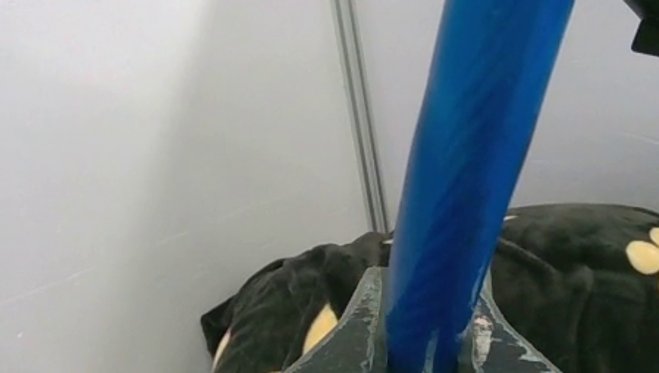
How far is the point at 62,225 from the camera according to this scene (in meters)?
0.759

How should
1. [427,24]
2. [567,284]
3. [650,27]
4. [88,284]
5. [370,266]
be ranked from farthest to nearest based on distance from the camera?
[427,24] → [88,284] → [370,266] → [567,284] → [650,27]

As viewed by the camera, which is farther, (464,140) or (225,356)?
(225,356)

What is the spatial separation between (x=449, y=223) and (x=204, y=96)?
840 mm

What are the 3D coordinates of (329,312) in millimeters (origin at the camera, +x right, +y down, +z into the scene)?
(2, 128, 650)

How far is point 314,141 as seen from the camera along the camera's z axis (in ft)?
3.425

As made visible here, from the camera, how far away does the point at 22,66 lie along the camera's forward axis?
73.0 centimetres

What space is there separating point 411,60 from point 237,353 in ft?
1.833

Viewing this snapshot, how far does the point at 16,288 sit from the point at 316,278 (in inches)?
12.31

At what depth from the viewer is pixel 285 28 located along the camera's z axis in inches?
39.29

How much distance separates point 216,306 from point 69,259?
21.4cm

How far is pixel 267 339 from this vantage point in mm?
671

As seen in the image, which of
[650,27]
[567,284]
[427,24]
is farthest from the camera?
[427,24]

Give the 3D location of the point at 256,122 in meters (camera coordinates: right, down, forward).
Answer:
(-0.102, -0.093, 0.960)

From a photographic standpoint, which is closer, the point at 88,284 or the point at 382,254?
the point at 382,254

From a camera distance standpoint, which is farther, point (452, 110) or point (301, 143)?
point (301, 143)

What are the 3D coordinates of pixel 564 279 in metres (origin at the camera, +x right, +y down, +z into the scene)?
(0.240, 0.096, 0.619)

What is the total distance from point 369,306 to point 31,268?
700 millimetres

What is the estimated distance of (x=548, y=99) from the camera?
34.81 inches

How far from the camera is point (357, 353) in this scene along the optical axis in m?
0.094

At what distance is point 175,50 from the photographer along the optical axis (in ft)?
2.834

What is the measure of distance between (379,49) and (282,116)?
206 mm

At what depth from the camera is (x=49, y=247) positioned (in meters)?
0.748
